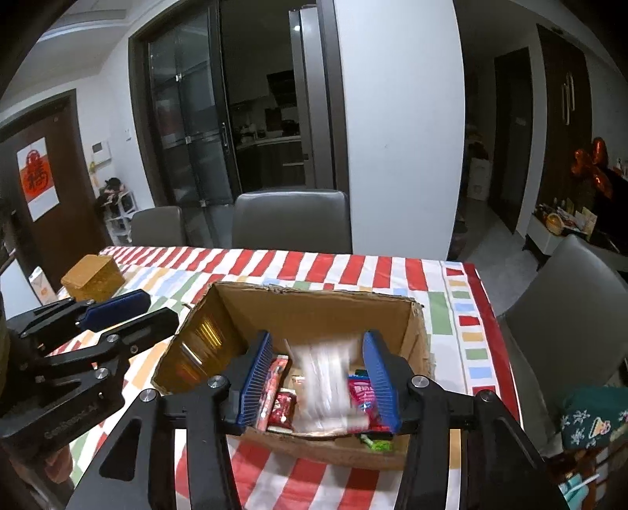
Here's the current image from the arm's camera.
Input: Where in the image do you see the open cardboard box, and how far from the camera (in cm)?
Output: (416, 337), 20 cm
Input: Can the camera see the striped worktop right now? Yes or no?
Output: yes
